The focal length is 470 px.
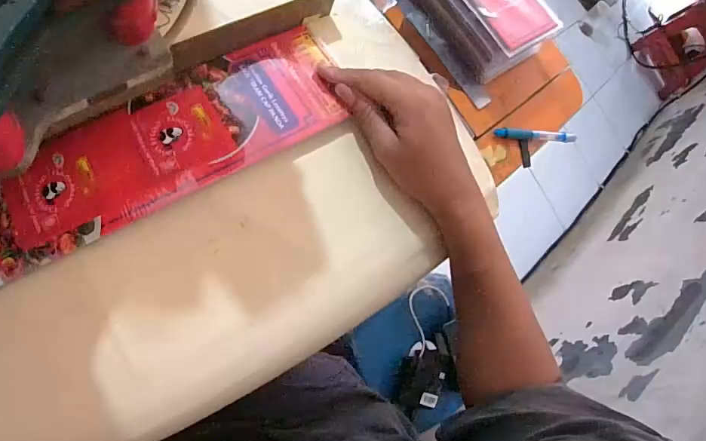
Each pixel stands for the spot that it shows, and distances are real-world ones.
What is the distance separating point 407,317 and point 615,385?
1.289ft

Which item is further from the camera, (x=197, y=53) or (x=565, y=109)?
(x=565, y=109)

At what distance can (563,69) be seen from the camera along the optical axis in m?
0.546

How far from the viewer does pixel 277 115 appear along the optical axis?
1.251ft

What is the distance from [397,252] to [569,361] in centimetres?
64.6

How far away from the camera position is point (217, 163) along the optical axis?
35.7cm

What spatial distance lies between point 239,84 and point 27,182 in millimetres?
201

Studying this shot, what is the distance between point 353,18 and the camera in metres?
0.439

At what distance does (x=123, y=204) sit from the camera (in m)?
0.323

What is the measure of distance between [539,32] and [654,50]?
2270mm

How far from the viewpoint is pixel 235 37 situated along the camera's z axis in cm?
38.8

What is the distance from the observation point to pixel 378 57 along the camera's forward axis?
43.4cm

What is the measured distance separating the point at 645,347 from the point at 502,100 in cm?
54.9

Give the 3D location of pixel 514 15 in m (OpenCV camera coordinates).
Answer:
(0.181, -0.206, 0.438)

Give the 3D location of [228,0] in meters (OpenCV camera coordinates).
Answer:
(-0.113, -0.208, 0.392)

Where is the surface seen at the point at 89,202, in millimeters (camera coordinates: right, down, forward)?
(-199, -10, 313)

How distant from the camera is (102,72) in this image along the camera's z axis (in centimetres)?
25.9

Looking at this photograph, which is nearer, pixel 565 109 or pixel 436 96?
pixel 436 96

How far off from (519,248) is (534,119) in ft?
3.586

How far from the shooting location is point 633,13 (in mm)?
2301
